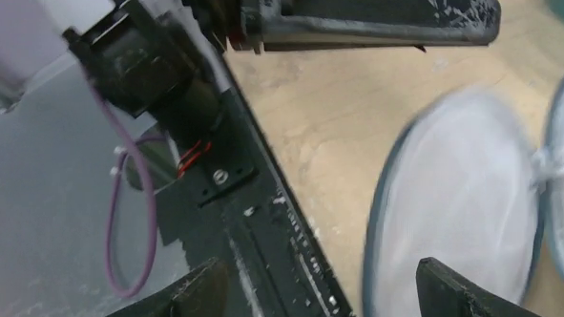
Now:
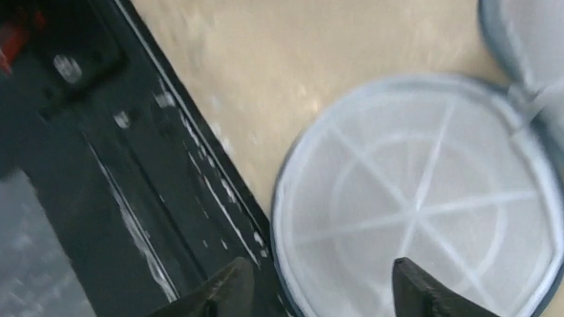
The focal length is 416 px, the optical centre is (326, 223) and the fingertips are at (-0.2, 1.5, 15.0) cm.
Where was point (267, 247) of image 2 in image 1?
[339, 307]
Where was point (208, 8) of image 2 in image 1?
[315, 142]
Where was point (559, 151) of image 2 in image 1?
[549, 216]
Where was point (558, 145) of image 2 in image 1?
[551, 211]
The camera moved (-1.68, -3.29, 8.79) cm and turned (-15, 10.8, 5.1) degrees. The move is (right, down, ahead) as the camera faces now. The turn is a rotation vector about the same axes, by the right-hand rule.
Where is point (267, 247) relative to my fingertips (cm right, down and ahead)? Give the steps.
In image 1: (339, 307)
Lens distortion: small
Corrected for the turn = (339, 307) rotated by (15, -10.8, -5.1) degrees = (263, 199)
Parallax in y = 199 - 247 = -48 px
Pixels from centre = 199 - 223 = -24 px
Depth = (focal length × move down - pixels from centre × move ahead) / parallax = (416 × (-3.29) - (-24) × 8.79) / (-48) = (-1368.64 - (-210.96)) / (-48) = -1157.68 / (-48) = 24.1 cm
Right of the camera = (x - centre x) × depth / focal length = (267 - 326) × 24.1 / 416 = -3.4 cm
Down from the camera = (y - centre y) × depth / focal length = (247 - 223) × 24.1 / 416 = 1.4 cm
Offset = (right, down, depth) - fingertips = (-3.4, 1.4, 24.1) - (-0.2, 1.5, 15.0) = (-3.2, -0.1, 9.1) cm
Would closing now pinch that exact spot? no
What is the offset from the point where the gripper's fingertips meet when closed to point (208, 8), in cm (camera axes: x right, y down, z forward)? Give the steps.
In image 1: (315, 142)
Lens distortion: small, but there's too little parallax to triangulate reliably
Depth ≈ 27.1 cm
Right of the camera ≈ -7.8 cm
Down from the camera ≈ -14.2 cm
Offset = (right, down, depth) - fingertips = (-7.8, -14.2, 27.1) - (-0.2, 1.5, 15.0) = (-7.6, -15.7, 12.1) cm
Would closing now pinch that exact spot? no
